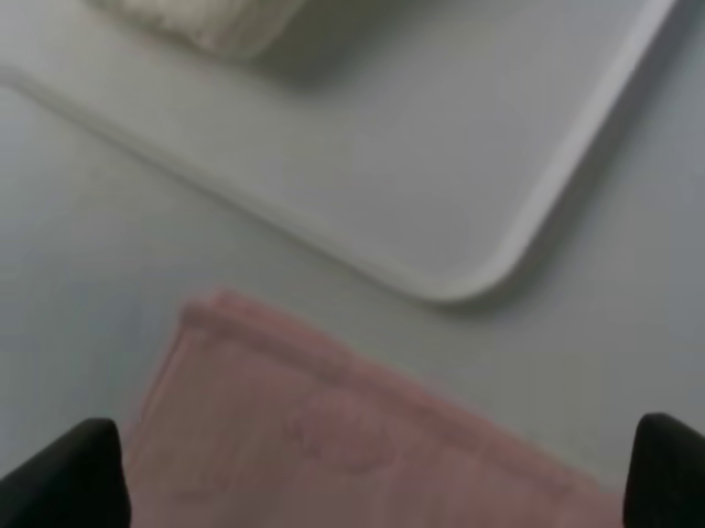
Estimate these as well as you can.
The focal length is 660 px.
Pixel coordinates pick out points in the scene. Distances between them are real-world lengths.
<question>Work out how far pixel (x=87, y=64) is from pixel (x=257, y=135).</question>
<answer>~0.077 meters.</answer>
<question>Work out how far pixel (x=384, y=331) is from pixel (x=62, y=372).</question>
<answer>~0.136 meters.</answer>
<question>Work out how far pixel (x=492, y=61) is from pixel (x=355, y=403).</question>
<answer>~0.149 meters.</answer>
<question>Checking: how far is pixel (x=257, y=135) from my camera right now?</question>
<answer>~0.274 meters.</answer>
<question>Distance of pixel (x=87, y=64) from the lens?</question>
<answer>~0.278 meters.</answer>
